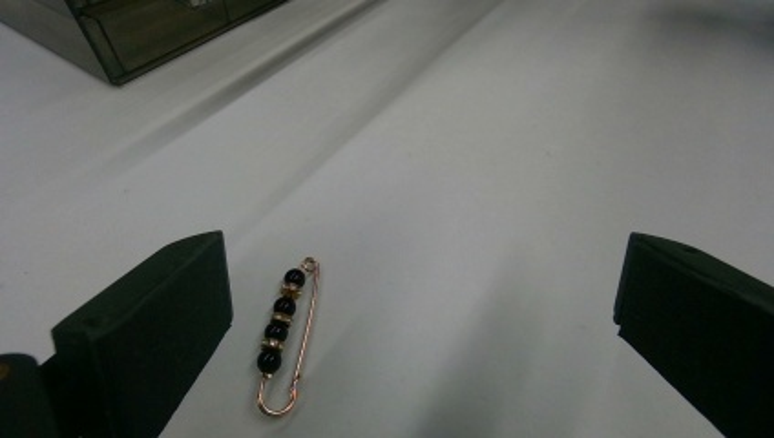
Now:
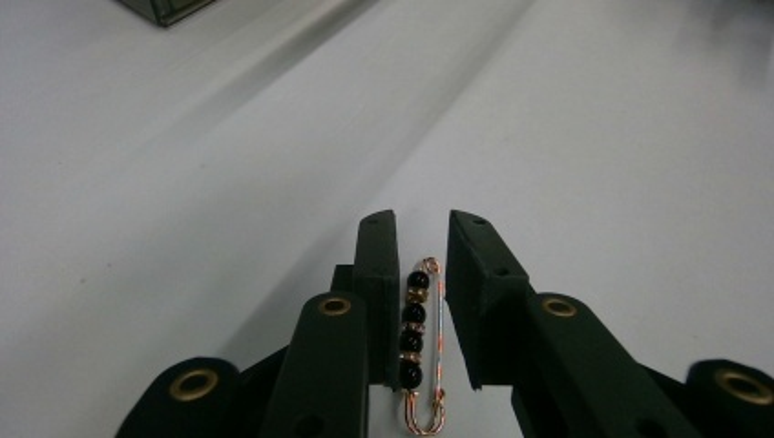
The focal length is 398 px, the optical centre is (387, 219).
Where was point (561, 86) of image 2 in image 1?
[472, 108]
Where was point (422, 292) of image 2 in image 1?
[296, 288]
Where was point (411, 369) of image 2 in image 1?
[268, 355]
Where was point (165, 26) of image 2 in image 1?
[118, 85]
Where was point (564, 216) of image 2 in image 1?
[457, 219]
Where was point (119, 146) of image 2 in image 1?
[59, 179]
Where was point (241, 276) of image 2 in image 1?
hidden
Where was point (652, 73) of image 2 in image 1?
[570, 91]
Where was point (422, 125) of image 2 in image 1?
[329, 148]
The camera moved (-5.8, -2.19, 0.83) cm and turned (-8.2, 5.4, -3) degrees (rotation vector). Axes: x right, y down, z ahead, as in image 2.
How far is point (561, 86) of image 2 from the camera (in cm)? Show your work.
In image 1: (472, 108)
Lens distortion: small
With the camera's turn undone = (472, 108) rotated by (8.2, -5.4, 3) degrees = (444, 50)
Disparity in x = 444 − 561 = -117 px
Pixels from centre = 444 − 387 = 57 px
Depth = (focal length × move right − pixels from centre × move ahead) ÷ disparity = (398 × (-5.8) − 57 × 0.83) ÷ (-117) = (-2308.4 − 47.31) ÷ (-117) = -2355.71 ÷ (-117) = 20.1 cm
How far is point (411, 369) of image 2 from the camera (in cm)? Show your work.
In image 1: (268, 355)
Lens distortion: small
With the camera's turn undone = (268, 355) rotated by (8.2, -5.4, 3) degrees = (226, 290)
Disparity in x = 226 − 411 = -185 px
Pixels from centre = 226 − 387 = -161 px
Depth = (focal length × move right − pixels from centre × move ahead) ÷ disparity = (398 × (-5.8) − (-161) × 0.83) ÷ (-185) = (-2308.4 − (-133.63)) ÷ (-185) = -2174.77 ÷ (-185) = 11.8 cm
